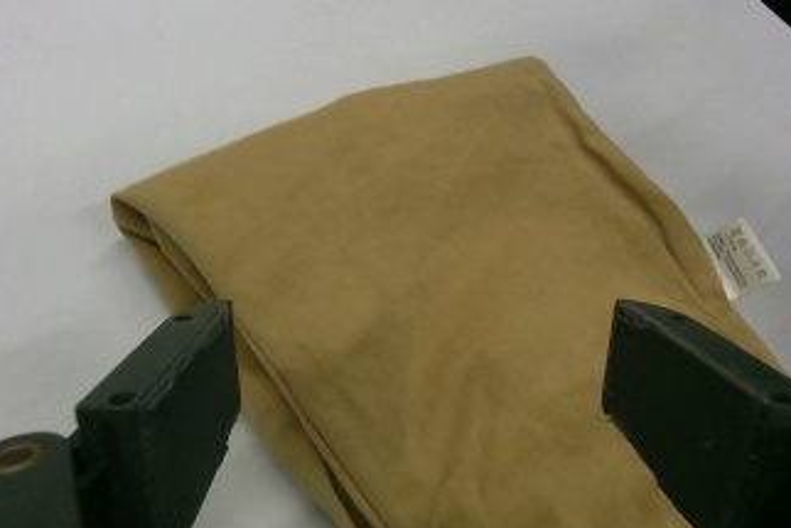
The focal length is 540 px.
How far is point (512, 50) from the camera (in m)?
0.262
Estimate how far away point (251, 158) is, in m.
0.156
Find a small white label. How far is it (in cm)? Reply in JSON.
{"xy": [740, 259], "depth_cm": 18.9}
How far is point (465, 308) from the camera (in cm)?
16.6
